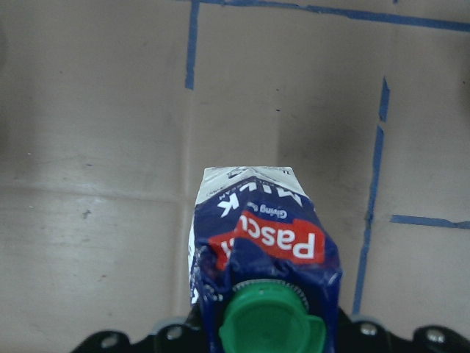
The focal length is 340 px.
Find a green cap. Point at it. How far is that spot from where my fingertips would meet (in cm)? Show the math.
Where the fingertips would meet: at (261, 300), depth ≈ 16.0 cm
Green cap: at (266, 318), depth ≈ 11.3 cm
Ahead = object depth - fingertip depth = 11.3 - 16.0 = -4.7 cm
Right of the fingertips ≈ -0.2 cm
Down from the fingertips ≈ -1.1 cm
Total distance = √(ahead² + right² + down²) = √((-4.7)² + (-0.2)² + (-1.1)²) = 4.8 cm
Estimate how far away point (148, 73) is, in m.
0.397
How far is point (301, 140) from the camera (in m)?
0.410
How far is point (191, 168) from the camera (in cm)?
41.2
